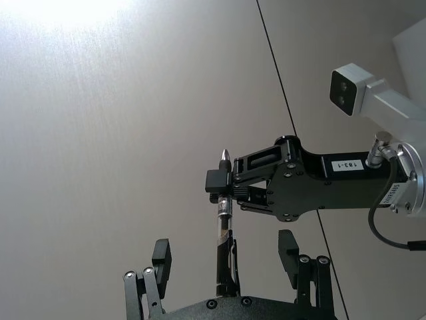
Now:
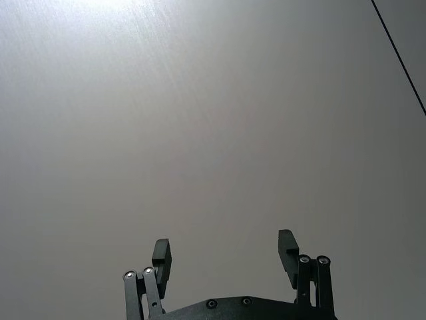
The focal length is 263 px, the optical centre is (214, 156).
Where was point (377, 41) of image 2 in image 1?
[274, 93]
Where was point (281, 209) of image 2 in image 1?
[165, 228]
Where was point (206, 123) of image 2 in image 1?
[104, 129]
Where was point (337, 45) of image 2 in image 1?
[242, 88]
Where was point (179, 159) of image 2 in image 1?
[65, 160]
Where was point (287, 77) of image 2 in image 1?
[194, 104]
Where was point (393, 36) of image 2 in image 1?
[286, 93]
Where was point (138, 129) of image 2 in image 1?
[24, 120]
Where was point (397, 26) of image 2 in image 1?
[290, 86]
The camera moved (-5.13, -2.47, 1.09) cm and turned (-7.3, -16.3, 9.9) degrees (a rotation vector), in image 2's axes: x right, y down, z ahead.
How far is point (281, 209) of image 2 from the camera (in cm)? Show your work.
In image 1: (165, 228)
Lens distortion: small
Without the rotation = (165, 228) rotated by (7.3, 16.3, -9.9) degrees = (250, 193)
Parallax in x = 250 − 281 = -31 px
Pixels from centre = 250 − 214 = 36 px
Depth = (focal length × move right − pixels from centre × move ahead) ÷ parallax = (263 × (-5.13) − 36 × 1.09) ÷ (-31) = (-1349.19 − 39.24) ÷ (-31) = -1388.43 ÷ (-31) = 44.8 cm
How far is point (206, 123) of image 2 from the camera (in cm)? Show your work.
In image 1: (104, 129)
Lens distortion: small
Without the rotation = (104, 129) rotated by (7.3, 16.3, -9.9) degrees = (178, 110)
Parallax in x = 178 − 206 = -28 px
Pixels from centre = 178 − 214 = -36 px
Depth = (focal length × move right − pixels from centre × move ahead) ÷ parallax = (263 × (-5.13) − (-36) × 1.09) ÷ (-28) = (-1349.19 − (-39.24)) ÷ (-28) = -1309.95 ÷ (-28) = 46.8 cm
